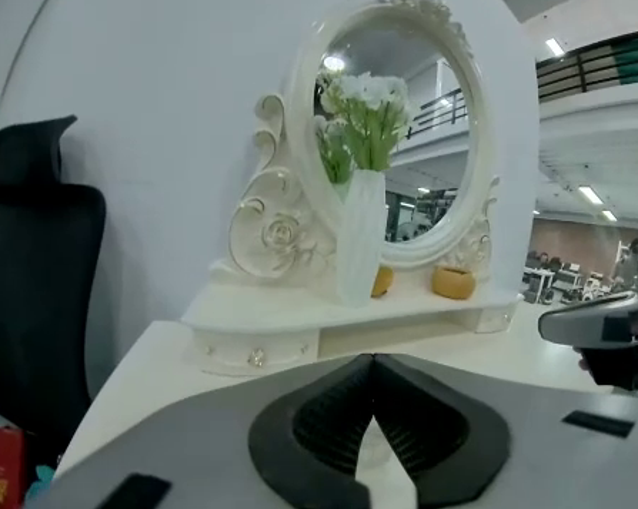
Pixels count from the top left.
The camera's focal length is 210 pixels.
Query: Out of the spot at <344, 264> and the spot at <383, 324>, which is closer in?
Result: The spot at <344, 264>
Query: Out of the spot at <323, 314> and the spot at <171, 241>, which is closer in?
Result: The spot at <323, 314>
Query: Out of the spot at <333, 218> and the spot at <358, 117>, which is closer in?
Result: The spot at <358, 117>
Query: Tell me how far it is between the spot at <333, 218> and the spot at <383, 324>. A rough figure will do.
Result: 25 cm
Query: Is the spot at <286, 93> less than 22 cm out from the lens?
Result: No
